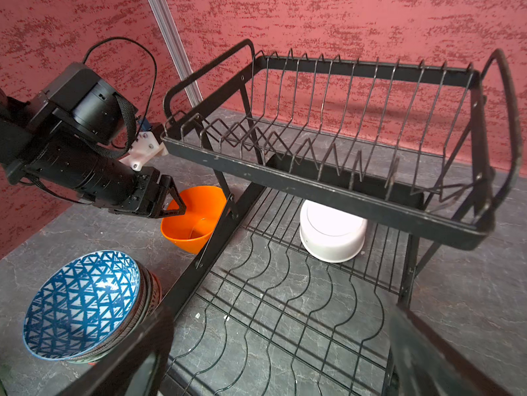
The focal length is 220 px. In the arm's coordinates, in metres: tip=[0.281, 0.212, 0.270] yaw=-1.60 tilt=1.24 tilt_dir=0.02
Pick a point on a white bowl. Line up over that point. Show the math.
White bowl: pixel (333, 230)
Spot straight below the gripper: (309, 388)
Gap right in the image: about 0.053 m
Gap up in the image: about 0.163 m
Image right, in the arm's axes = (cos(yaw), sin(yaw)) = (cos(-1.60), sin(-1.60)) = (-0.029, -1.000)
Image up, in the arm's axes = (-sin(yaw), cos(yaw)) = (1.000, -0.029)
Move = gap right * image right + gap up * image up = 0.053 * (-0.029, -1.000) + 0.163 * (1.000, -0.029) = (0.161, -0.058) m
New position = tip + move = (0.281, 0.212) + (0.161, -0.058) = (0.442, 0.154) m
Length of the move = sqrt(0.161^2 + (-0.058)^2) = 0.171 m
Lined up to begin with (within 0.02 m)? 0.171 >= 0.02, so no
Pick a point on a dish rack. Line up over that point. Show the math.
Dish rack: pixel (280, 318)
Spot straight below the gripper: (309, 388)
Gap right in the image: about -0.034 m
Gap up in the image: about 0.072 m
Image right, in the arm's axes = (cos(yaw), sin(yaw)) = (cos(-1.60), sin(-1.60)) = (-0.029, -1.000)
Image up, in the arm's axes = (-sin(yaw), cos(yaw)) = (1.000, -0.029)
Move = gap right * image right + gap up * image up = -0.034 * (-0.029, -1.000) + 0.072 * (1.000, -0.029) = (0.073, 0.032) m
New position = tip + move = (0.281, 0.212) + (0.073, 0.032) = (0.354, 0.244) m
Length of the move = sqrt(0.073^2 + 0.032^2) = 0.080 m
Lined up to begin with (within 0.02 m)? 0.080 >= 0.02, so no
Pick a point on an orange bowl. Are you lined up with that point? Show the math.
Orange bowl: pixel (188, 230)
Spot straight below the gripper: (309, 388)
Gap right in the image: about -0.218 m
Gap up in the image: about 0.229 m
Image right, in the arm's axes = (cos(yaw), sin(yaw)) = (cos(-1.60), sin(-1.60)) = (-0.029, -1.000)
Image up, in the arm's axes = (-sin(yaw), cos(yaw)) = (1.000, -0.029)
Move = gap right * image right + gap up * image up = -0.218 * (-0.029, -1.000) + 0.229 * (1.000, -0.029) = (0.235, 0.211) m
New position = tip + move = (0.281, 0.212) + (0.235, 0.211) = (0.516, 0.423) m
Length of the move = sqrt(0.235^2 + 0.211^2) = 0.316 m
Lined up (within 0.02 m)? 0.316 >= 0.02, so no
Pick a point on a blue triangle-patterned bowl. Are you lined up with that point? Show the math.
Blue triangle-patterned bowl: pixel (82, 303)
Spot straight below the gripper: (309, 388)
Gap right in the image: about -0.290 m
Gap up in the image: about 0.079 m
Image right, in the arm's axes = (cos(yaw), sin(yaw)) = (cos(-1.60), sin(-1.60)) = (-0.029, -1.000)
Image up, in the arm's axes = (-sin(yaw), cos(yaw)) = (1.000, -0.029)
Move = gap right * image right + gap up * image up = -0.290 * (-0.029, -1.000) + 0.079 * (1.000, -0.029) = (0.087, 0.288) m
New position = tip + move = (0.281, 0.212) + (0.087, 0.288) = (0.368, 0.500) m
Length of the move = sqrt(0.087^2 + 0.288^2) = 0.301 m
Lined up (within 0.02 m)? 0.301 >= 0.02, so no
